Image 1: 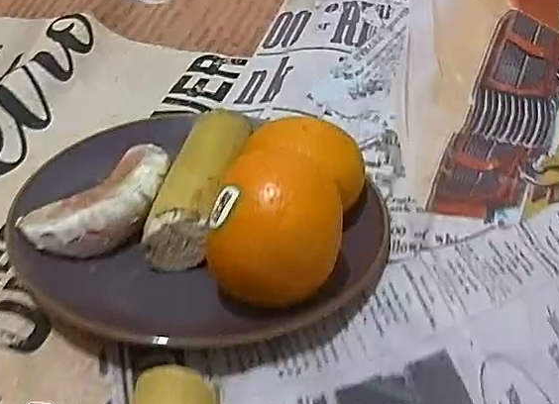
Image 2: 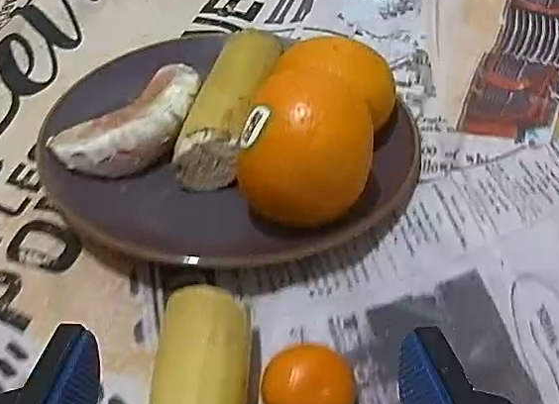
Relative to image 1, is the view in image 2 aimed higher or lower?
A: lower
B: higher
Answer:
A
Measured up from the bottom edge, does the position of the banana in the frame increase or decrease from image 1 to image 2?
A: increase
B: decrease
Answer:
A
